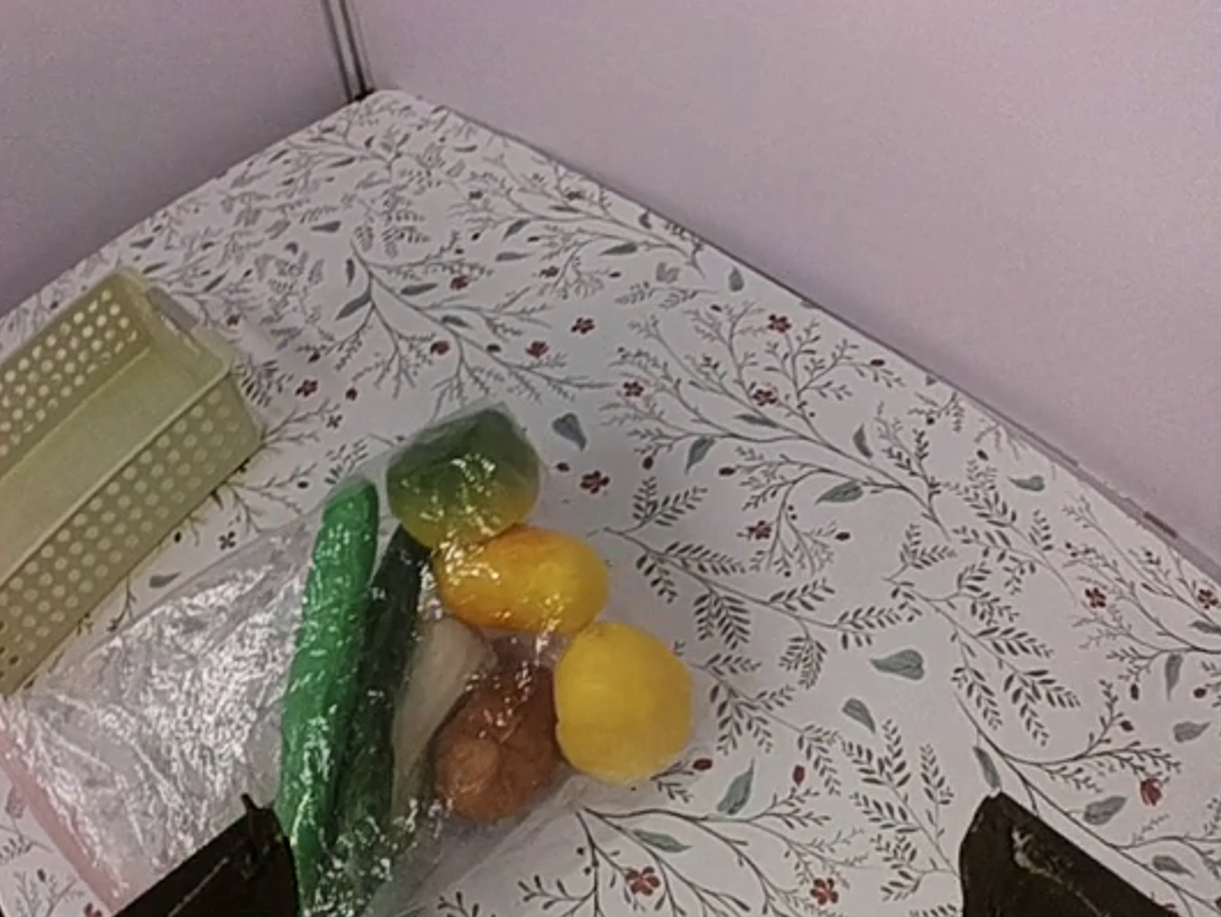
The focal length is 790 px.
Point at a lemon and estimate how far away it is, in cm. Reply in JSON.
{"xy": [620, 699], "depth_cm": 32.9}
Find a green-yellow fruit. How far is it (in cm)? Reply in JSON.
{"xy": [464, 475], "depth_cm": 35.5}
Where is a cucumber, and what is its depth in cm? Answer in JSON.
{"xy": [330, 643], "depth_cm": 32.2}
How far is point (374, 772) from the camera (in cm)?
31.1
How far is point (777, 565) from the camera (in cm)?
45.3
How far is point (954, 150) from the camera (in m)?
0.432
